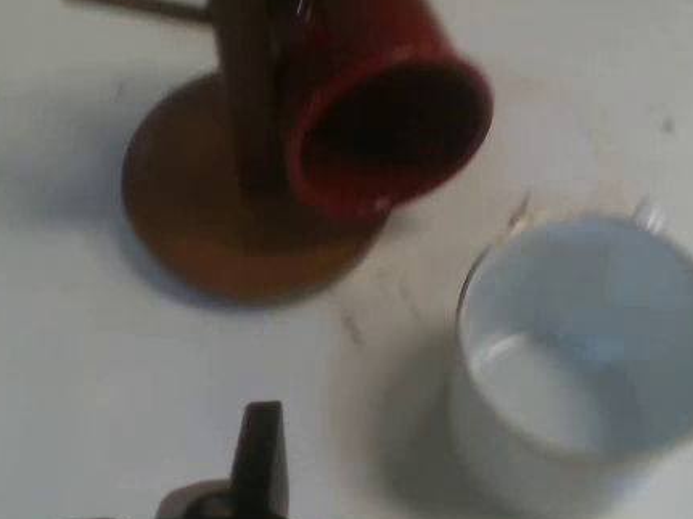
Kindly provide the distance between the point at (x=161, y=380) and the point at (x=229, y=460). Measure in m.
0.053 m.

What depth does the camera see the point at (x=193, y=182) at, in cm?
50.7 cm.

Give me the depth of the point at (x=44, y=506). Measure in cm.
43.5 cm.

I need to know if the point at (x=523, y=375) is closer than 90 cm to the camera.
Yes.

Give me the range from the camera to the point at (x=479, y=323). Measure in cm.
44.4 cm.

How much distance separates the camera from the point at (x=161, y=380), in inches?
18.3 in.

